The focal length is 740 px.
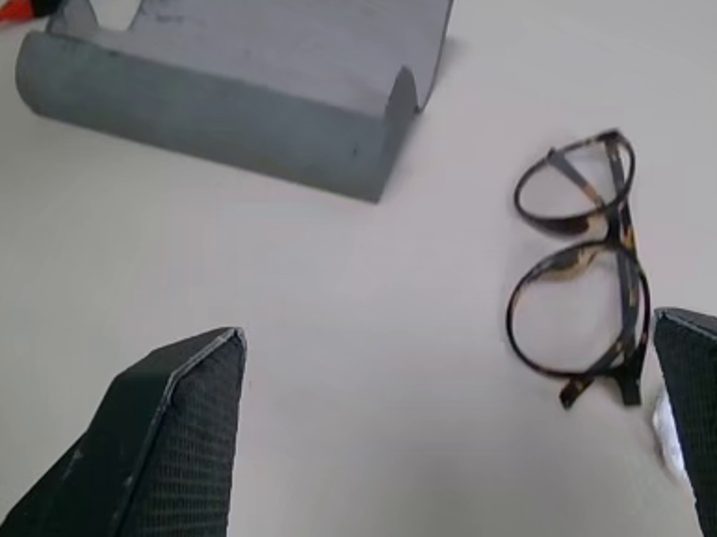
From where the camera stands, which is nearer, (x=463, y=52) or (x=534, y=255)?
(x=534, y=255)

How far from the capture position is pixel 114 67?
292mm

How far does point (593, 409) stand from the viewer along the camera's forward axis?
23.5cm

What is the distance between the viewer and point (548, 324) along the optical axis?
10.14 inches

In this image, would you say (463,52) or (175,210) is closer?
(175,210)

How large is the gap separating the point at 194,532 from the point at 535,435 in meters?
0.170

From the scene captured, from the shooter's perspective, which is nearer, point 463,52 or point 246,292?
point 246,292

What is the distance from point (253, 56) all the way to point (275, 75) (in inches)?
0.85

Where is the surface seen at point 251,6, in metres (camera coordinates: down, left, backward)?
(-0.125, 0.051, -0.357)

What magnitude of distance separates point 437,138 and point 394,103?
0.127ft

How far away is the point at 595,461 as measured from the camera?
0.222 metres

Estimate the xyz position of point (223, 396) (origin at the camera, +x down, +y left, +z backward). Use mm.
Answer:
(16, 17, -91)

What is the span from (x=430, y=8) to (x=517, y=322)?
0.161m

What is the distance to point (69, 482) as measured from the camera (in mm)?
64

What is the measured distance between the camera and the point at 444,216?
290 mm

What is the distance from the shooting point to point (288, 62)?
1.152ft

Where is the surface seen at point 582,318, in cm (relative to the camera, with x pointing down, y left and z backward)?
(1.8, -8.0, -26.0)

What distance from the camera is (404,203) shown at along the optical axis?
293 mm

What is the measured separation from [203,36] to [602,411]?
0.254 metres

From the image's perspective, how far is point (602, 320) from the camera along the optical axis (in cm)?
26.0

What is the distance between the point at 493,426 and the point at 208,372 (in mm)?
159
